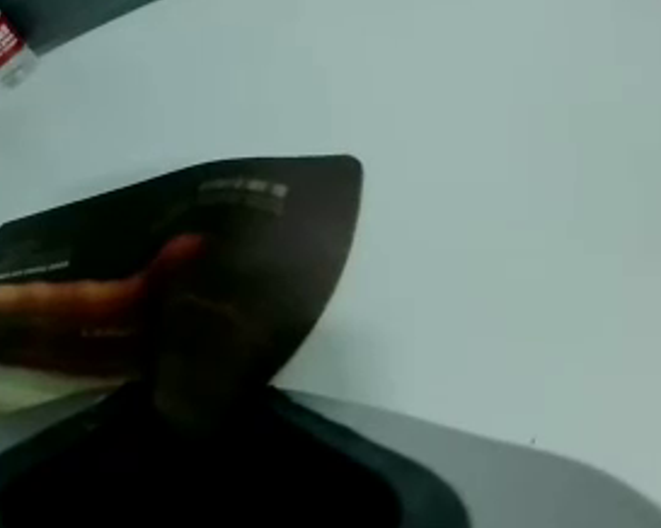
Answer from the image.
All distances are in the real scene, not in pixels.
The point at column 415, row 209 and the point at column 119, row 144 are 18.6 centimeters apart.
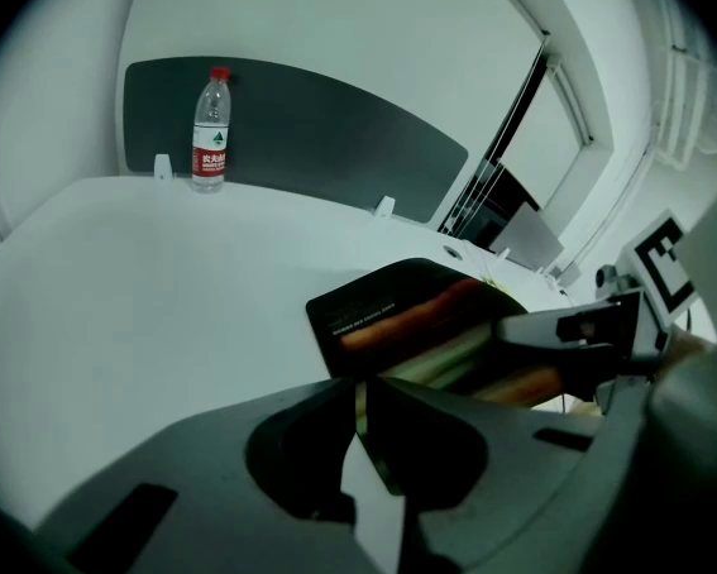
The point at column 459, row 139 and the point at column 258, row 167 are 65.2 centimeters apart.
